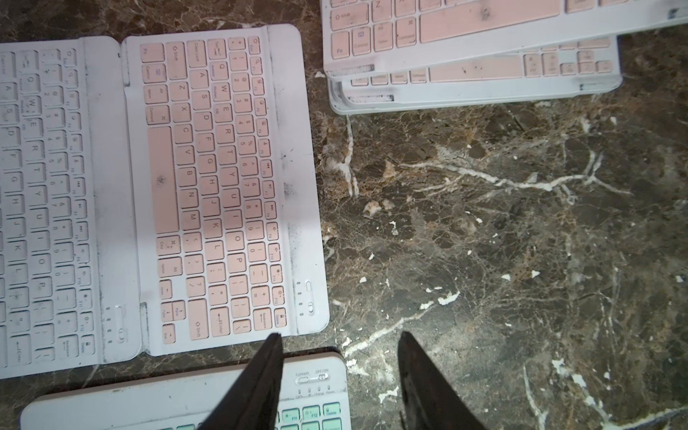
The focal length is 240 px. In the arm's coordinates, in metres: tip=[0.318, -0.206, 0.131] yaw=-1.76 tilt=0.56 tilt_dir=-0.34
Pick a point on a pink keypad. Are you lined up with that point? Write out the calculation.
Pink keypad: pixel (223, 186)
Spot straight below the gripper: (326, 284)
Gap right in the picture ≈ -0.088 m
Gap up in the picture ≈ 0.078 m
Picture right, in the arm's axes = (cos(yaw), sin(yaw)) = (cos(-1.76), sin(-1.76)) = (-0.188, -0.982)
Picture up, in the arm's axes = (-sin(yaw), cos(yaw)) = (0.982, -0.188)
Move = gap right · picture right + gap up · picture up = -0.088 · (-0.188, -0.982) + 0.078 · (0.982, -0.188) = (0.093, 0.072) m
New position = tip + move = (0.318, -0.206) + (0.093, 0.072) = (0.411, -0.134) m
Length of the move = √(0.093² + 0.072²) = 0.118 m
Lined up (within 0.02 m)? 0.118 ≥ 0.02, so no
